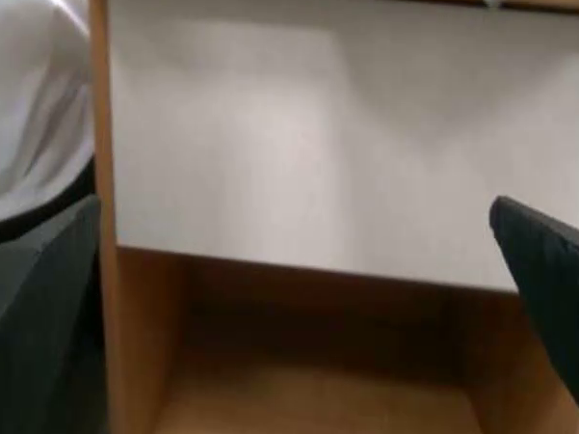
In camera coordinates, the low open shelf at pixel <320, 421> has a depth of 0.55 m.
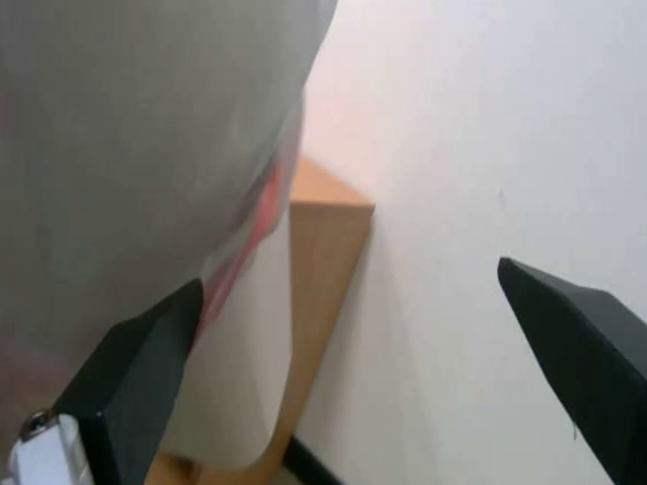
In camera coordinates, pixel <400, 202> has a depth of 0.64 m.
